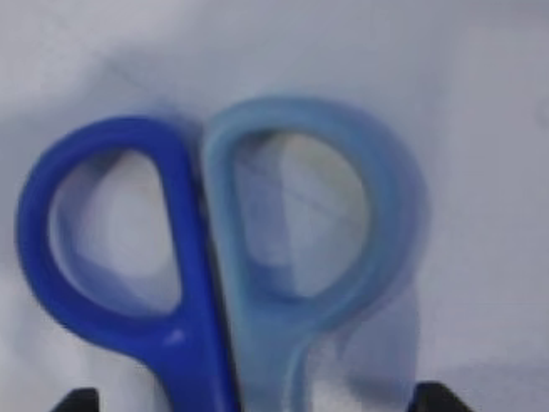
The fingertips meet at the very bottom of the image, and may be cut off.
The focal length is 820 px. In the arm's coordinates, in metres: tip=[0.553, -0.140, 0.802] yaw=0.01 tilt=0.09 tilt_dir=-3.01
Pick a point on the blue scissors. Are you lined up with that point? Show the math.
Blue scissors: at (221, 352)
Going straight down, the gripper lands at: (251, 402)
Gap right in the image ≈ -0.004 m
Gap up in the image ≈ 0.008 m
Image right, in the arm's axes = (cos(yaw), sin(yaw)) = (cos(0.01), sin(0.01)) = (1.000, 0.010)
Image up, in the arm's axes = (-sin(yaw), cos(yaw)) = (-0.010, 1.000)
Move = gap right × image right + gap up × image up = -0.004 × (1.000, 0.010) + 0.008 × (-0.010, 1.000) = (-0.004, 0.008) m
Target = tip + move = (0.553, -0.140) + (-0.004, 0.008) = (0.549, -0.132) m
Distance to move = √((-0.004)² + 0.008²) = 0.009 m
Lined up (within 0.02 m)? 0.009 < 0.02, so yes
